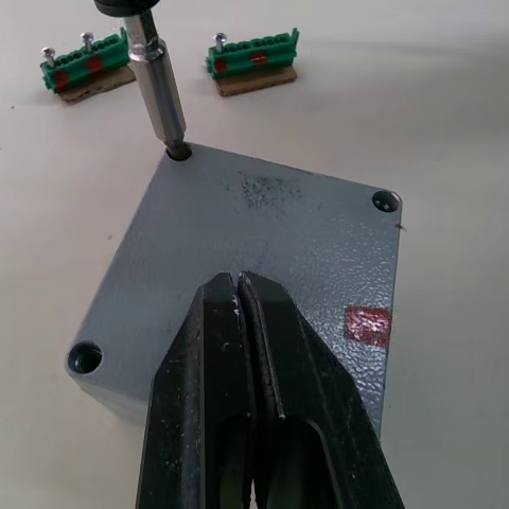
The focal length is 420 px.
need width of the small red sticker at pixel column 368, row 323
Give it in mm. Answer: It's about 11 mm across.
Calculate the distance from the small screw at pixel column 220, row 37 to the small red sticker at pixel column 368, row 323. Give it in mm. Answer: Close to 168 mm.
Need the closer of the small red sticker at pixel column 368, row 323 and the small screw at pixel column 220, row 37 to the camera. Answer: The small red sticker is closest.
